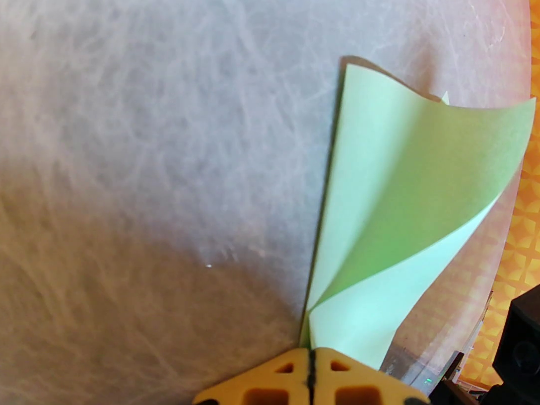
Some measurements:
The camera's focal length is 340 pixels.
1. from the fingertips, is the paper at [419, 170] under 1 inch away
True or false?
false
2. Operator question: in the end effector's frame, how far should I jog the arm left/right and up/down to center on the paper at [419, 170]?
right 4.3 cm and up 4.4 cm
